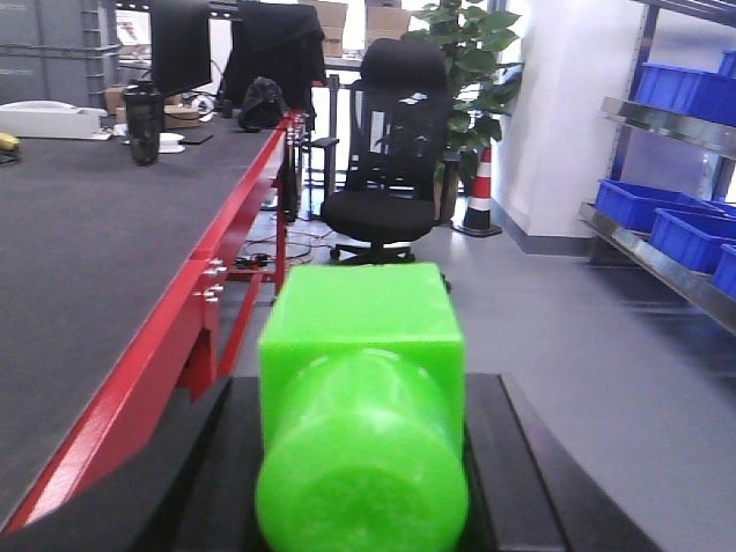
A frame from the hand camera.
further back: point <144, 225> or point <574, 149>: point <574, 149>
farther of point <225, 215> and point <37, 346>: point <225, 215>
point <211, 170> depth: 141.4 cm
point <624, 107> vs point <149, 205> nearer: point <149, 205>
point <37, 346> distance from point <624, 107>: 248.5 cm
